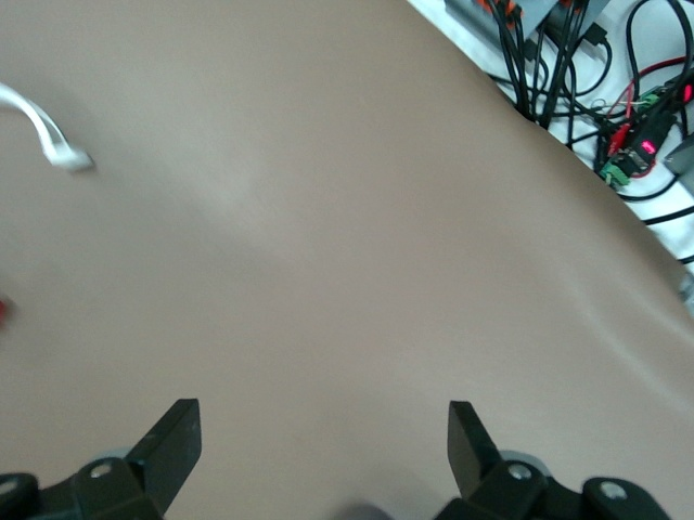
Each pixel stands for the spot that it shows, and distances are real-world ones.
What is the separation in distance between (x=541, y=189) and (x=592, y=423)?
239 mm

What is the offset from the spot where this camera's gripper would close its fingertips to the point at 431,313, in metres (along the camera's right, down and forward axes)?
(0.089, -0.014, 0.248)

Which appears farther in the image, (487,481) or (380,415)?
(380,415)

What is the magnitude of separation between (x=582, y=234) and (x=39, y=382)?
1.795ft

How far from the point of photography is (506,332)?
414mm

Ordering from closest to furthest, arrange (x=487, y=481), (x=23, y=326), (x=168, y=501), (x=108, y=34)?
1. (x=487, y=481)
2. (x=168, y=501)
3. (x=23, y=326)
4. (x=108, y=34)

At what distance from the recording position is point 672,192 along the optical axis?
435mm

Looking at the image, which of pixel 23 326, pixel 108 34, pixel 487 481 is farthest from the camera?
pixel 108 34

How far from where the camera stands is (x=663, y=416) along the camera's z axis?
1.364 ft

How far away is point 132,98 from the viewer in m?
0.41

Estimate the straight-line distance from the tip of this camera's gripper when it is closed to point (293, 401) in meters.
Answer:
0.25

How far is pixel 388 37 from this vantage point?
43.4cm

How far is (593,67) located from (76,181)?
0.54 metres

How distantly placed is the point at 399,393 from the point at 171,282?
24.3cm

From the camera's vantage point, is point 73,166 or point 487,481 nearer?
point 487,481

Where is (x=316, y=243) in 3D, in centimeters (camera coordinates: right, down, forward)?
(-3.4, -2.1, 41.2)

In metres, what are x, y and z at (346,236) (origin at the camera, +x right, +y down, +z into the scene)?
(-0.004, -0.028, 0.414)

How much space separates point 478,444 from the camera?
11.9 centimetres

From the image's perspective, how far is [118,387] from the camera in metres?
0.39

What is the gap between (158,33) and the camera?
1.382 ft

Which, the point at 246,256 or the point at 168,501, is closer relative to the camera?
the point at 168,501

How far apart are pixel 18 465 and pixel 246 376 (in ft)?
0.72

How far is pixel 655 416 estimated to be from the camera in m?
0.41

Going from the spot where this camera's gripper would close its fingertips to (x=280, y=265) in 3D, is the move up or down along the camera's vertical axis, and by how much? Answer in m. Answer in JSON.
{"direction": "up", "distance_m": 0.061}

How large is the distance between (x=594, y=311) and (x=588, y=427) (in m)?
0.11

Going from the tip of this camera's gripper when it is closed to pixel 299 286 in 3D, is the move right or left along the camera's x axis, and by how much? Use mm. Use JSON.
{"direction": "left", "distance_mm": 39}

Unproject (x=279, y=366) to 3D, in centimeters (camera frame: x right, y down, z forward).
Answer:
(-6.8, 9.7, 40.0)
